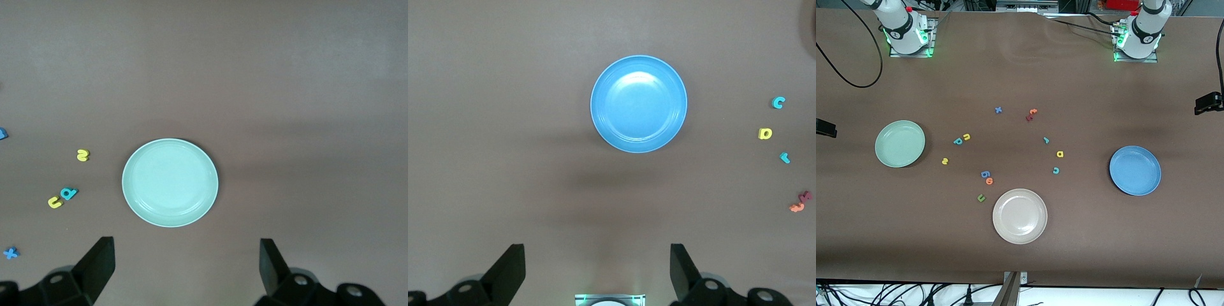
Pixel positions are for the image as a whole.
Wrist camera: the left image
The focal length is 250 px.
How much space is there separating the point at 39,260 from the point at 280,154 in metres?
0.61

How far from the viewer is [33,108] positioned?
0.48m

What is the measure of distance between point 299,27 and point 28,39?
19.74 inches

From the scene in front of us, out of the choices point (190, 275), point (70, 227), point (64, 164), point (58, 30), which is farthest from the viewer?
point (190, 275)

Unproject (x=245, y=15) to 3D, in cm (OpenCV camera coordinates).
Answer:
(7.3, -25.5, 45.1)

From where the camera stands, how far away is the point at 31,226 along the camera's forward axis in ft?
1.80

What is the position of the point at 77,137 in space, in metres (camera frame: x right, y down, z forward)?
(-0.261, -0.033, 0.500)

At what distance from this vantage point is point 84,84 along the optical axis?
47.2cm

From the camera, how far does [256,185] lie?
21.51 inches

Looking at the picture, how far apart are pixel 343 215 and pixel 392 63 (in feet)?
1.12

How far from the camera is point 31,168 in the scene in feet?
1.68

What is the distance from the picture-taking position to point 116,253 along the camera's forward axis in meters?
0.58

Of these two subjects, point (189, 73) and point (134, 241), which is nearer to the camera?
point (189, 73)

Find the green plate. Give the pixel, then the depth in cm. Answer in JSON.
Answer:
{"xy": [170, 182], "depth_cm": 53.2}

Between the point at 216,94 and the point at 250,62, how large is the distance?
8.9 centimetres

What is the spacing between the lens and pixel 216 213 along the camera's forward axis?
56.1 cm

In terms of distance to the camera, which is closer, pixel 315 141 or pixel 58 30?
pixel 58 30

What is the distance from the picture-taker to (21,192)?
52.6 cm
